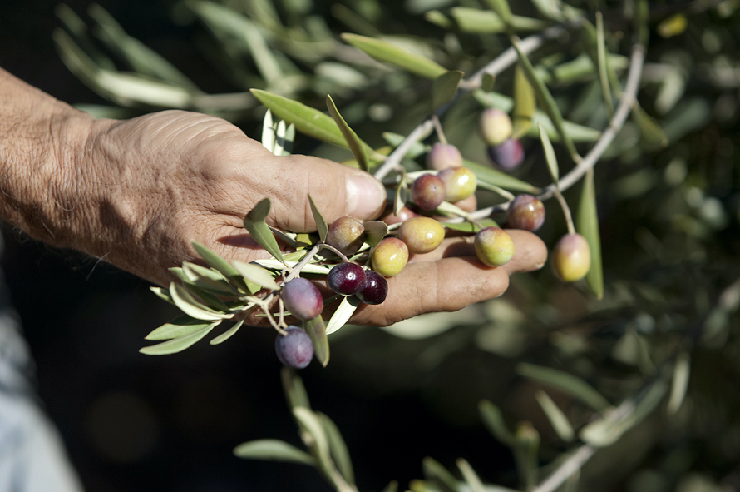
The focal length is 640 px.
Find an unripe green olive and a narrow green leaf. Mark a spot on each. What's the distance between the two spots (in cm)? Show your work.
Unripe green olive: at (571, 257), depth ≈ 23.1 cm
Narrow green leaf: at (591, 232), depth ≈ 24.4 cm
Gap across the image ≈ 1.5 cm
Depth gap = 24.4 - 23.1 = 1.3 cm
Total distance = sqrt(gap across the image^2 + depth gap^2) = sqrt(1.5^2 + 1.3^2) = 2.0 cm
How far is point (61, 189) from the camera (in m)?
0.248
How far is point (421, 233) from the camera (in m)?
0.200
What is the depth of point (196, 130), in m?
0.217
